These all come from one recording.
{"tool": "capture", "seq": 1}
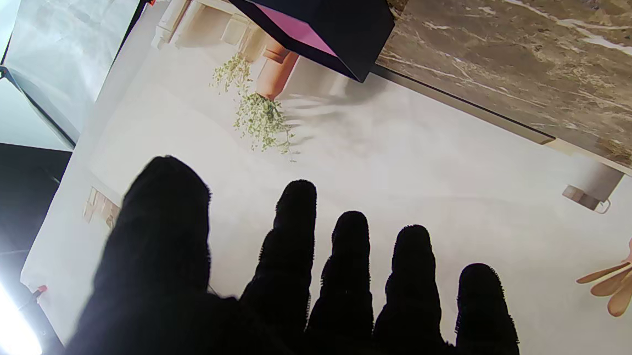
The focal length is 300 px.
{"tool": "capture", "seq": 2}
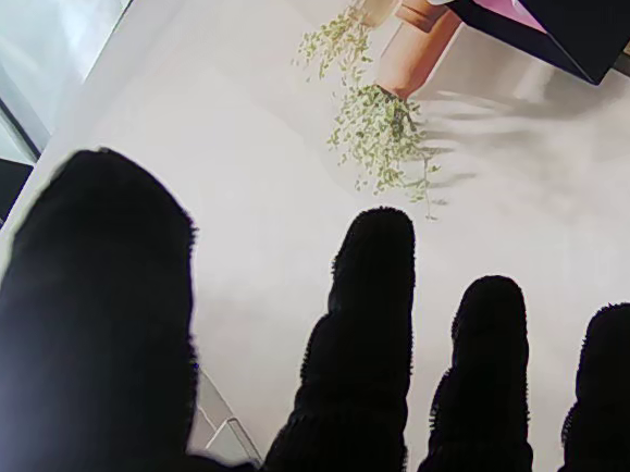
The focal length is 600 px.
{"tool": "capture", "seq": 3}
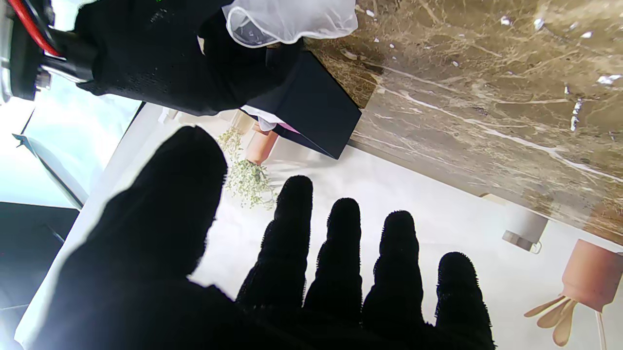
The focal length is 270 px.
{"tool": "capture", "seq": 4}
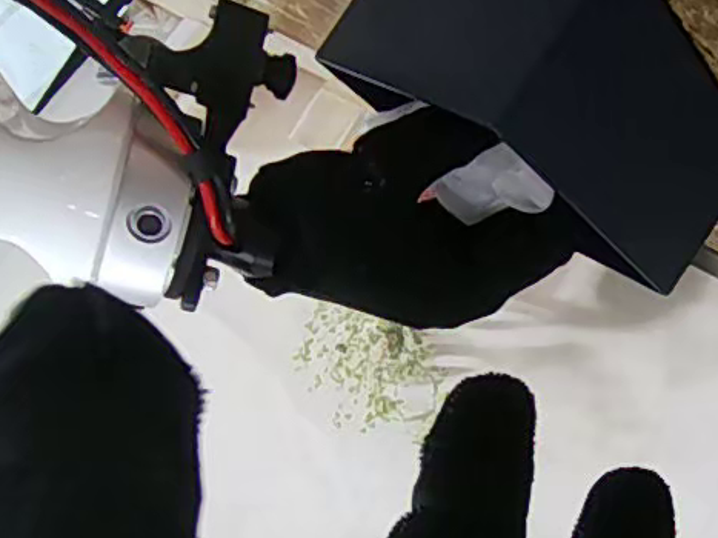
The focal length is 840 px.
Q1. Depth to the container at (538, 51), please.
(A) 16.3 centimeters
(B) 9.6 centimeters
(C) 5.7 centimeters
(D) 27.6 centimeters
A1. (D)

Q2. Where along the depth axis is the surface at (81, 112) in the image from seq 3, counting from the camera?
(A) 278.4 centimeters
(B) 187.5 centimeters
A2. (B)

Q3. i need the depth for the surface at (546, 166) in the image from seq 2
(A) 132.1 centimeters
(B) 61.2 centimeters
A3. (B)

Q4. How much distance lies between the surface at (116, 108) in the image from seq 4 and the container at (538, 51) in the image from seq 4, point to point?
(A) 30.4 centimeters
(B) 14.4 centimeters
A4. (B)

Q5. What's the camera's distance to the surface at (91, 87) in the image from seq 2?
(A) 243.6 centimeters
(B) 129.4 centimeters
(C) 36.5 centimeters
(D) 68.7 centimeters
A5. (B)

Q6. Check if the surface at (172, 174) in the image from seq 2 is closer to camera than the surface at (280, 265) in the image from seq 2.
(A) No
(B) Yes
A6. (A)

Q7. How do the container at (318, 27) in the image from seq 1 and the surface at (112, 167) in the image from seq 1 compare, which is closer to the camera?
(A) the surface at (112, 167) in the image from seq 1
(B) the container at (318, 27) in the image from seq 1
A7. (B)

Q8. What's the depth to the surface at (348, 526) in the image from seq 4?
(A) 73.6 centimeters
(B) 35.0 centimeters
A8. (A)

